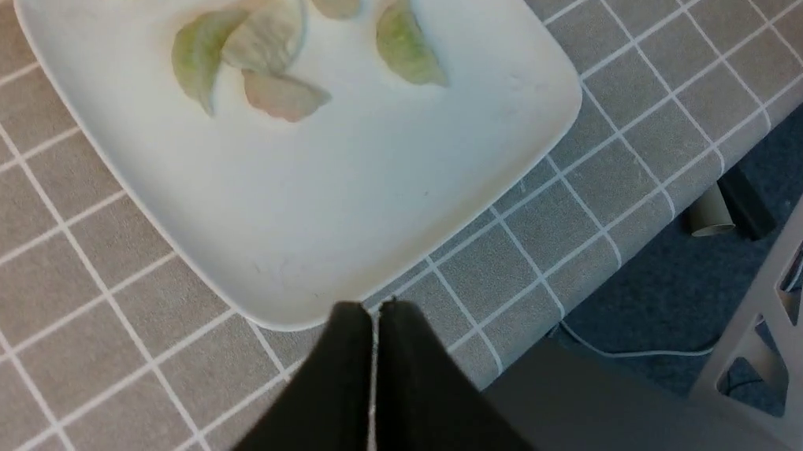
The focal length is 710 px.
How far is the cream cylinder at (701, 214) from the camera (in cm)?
130.2
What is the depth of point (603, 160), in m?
0.419
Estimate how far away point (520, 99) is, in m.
0.403
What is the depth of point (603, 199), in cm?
41.3
